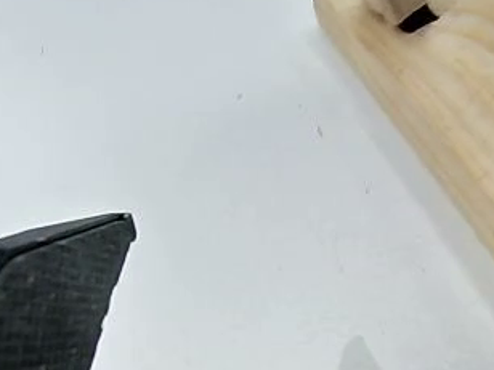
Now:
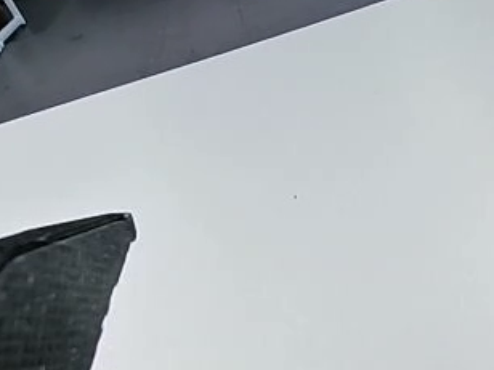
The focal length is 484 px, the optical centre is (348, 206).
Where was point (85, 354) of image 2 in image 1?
on the gripper
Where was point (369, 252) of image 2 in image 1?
[87, 81]
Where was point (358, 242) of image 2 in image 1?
[79, 76]
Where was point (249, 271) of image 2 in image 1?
out of view
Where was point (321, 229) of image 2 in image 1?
[53, 74]
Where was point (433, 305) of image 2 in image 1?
[125, 102]
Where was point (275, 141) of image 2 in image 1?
[20, 17]
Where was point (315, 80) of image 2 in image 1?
out of view
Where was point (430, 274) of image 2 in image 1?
[126, 85]
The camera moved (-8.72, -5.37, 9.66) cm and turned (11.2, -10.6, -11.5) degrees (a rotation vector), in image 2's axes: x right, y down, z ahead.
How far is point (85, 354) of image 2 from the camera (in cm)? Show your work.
In image 1: it moves with the camera, so can't triangulate
Depth by eye ≈ 8.1 cm
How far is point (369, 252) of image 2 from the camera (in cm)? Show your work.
In image 1: (87, 81)
Lens distortion: small
Corrected for the turn = (87, 81) rotated by (-11.2, 10.6, 11.5) degrees = (217, 148)
Disparity in x = 217 − 369 = -152 px
Pixels from centre = 217 − 348 = -131 px
Depth = (focal length × move right − pixels from centre × move ahead) / disparity = (484 × (-8.72) − (-131) × 9.66) / (-152) = (-4220.48 − (-1265.46)) / (-152) = -2955.02 / (-152) = 19.4 cm
